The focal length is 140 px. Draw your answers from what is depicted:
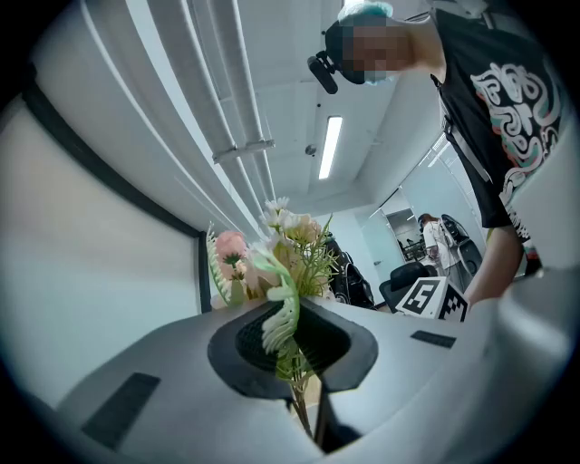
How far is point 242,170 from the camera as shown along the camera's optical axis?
990mm

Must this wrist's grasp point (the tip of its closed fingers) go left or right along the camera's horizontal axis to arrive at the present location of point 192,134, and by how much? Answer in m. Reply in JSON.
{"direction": "left", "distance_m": 0.589}

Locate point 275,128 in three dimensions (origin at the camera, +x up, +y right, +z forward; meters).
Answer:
(1.652, -0.221, 1.926)

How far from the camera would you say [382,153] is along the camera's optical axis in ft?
8.252

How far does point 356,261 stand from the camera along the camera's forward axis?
2.943 metres

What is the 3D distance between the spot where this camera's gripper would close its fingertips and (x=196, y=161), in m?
1.087

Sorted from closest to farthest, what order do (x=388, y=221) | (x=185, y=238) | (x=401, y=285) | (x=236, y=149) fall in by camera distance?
(x=236, y=149), (x=401, y=285), (x=185, y=238), (x=388, y=221)

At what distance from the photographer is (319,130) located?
211.7 cm

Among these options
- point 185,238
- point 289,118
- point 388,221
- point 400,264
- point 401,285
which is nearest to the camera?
point 401,285

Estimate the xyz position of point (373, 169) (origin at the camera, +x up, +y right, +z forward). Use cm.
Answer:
(152.9, 217.6, 301.3)

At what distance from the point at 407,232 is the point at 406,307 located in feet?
14.547

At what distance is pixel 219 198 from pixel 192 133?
0.669m

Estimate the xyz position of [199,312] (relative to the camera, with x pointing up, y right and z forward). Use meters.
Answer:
(-0.727, -0.779, 0.972)

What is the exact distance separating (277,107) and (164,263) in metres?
2.321

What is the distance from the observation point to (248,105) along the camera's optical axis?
55.8 cm

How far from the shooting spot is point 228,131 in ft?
2.264

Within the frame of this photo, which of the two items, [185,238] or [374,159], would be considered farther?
[374,159]

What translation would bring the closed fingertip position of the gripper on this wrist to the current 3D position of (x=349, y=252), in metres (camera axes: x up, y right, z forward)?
(-0.483, 1.418, 2.931)

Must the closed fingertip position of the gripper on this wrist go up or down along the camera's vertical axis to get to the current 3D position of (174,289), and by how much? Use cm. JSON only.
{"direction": "down", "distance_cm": 38.9}

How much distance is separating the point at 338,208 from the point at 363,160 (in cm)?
143.9

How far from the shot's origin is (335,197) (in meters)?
3.664

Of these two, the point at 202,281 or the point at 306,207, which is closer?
the point at 202,281

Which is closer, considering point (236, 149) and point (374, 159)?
point (236, 149)

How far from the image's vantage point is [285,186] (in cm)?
333.5

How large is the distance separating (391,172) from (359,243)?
1.826 m

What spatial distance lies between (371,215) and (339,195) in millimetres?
1036

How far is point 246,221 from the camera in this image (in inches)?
69.22
